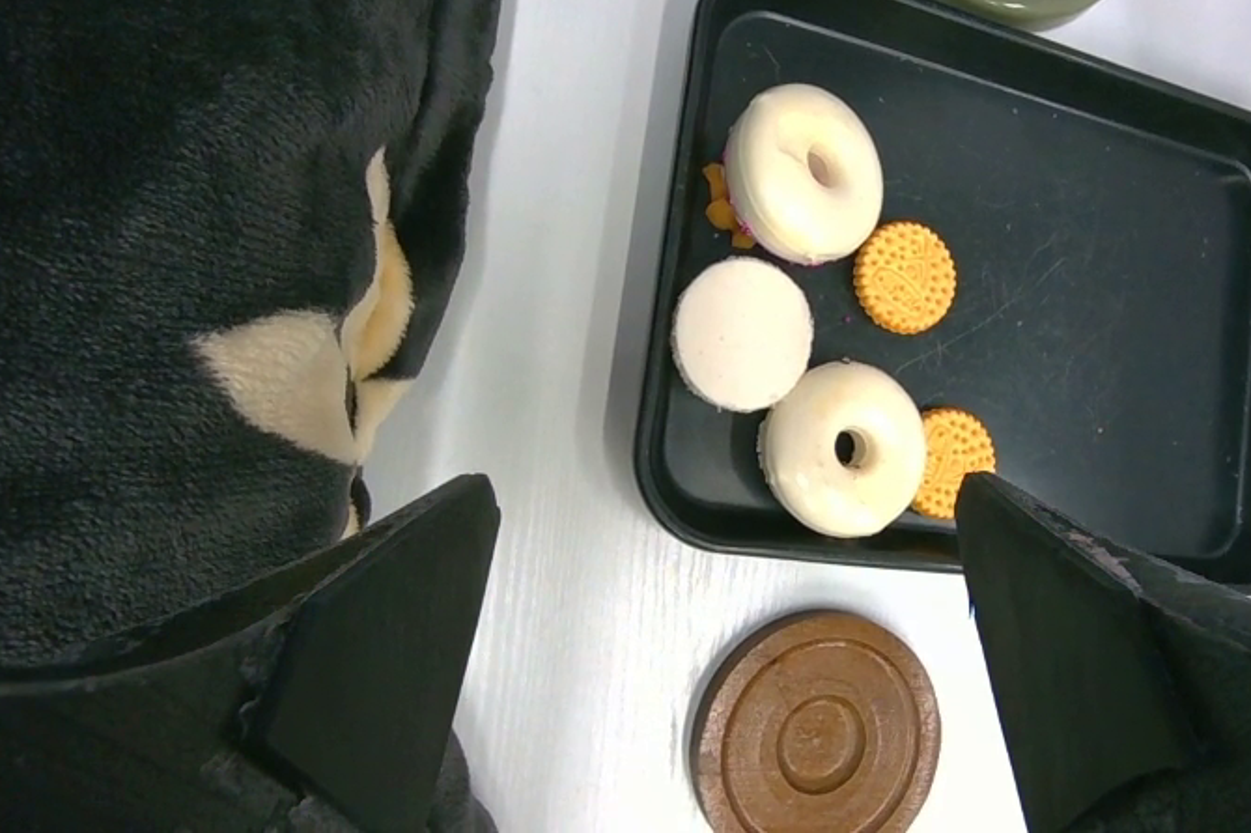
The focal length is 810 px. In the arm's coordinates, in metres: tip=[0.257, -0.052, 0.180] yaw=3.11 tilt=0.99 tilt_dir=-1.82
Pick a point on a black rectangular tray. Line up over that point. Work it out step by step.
Black rectangular tray: at (1115, 197)
Going straight down, the gripper lands at: (592, 466)
Gap right in the picture ≈ 0.260 m
Gap up in the picture ≈ 0.130 m
Picture right, in the arm's axes = (cos(yaw), sin(yaw)) = (cos(3.11), sin(3.11)) = (-1.000, 0.032)
Picture up, in the arm's axes = (-sin(yaw), cos(yaw)) = (-0.032, -1.000)
Move = gap right × picture right + gap up × picture up = 0.260 × (-1.000, 0.032) + 0.130 × (-0.032, -1.000) = (-0.264, -0.122) m
New position = tip + move = (0.257, -0.052) + (-0.264, -0.122) = (-0.007, -0.174) m
Length of the move = √((-0.264)² + (-0.122)²) = 0.291 m
Lined up to begin with (within 0.02 m)? 0.291 ≥ 0.02, so no
